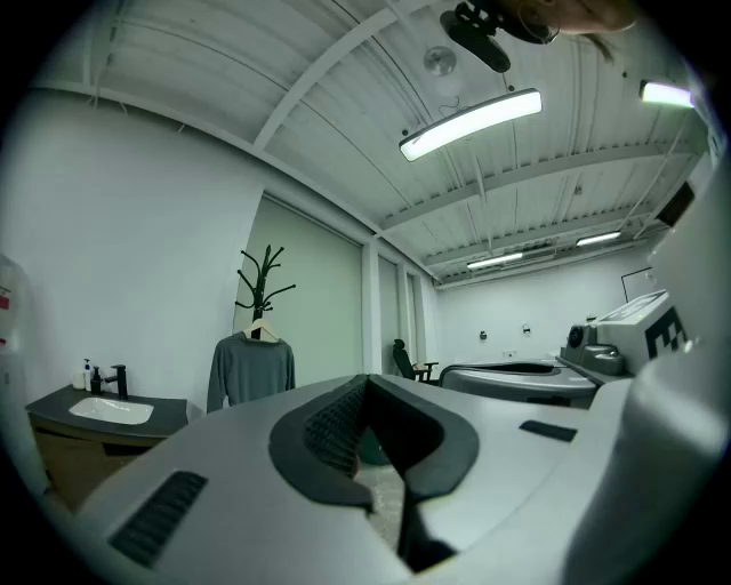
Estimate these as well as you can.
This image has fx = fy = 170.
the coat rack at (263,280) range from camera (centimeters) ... 95
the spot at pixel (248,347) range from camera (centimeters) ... 75
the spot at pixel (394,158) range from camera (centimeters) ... 152
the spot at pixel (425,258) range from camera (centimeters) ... 384
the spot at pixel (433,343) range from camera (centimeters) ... 396
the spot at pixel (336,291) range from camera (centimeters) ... 209
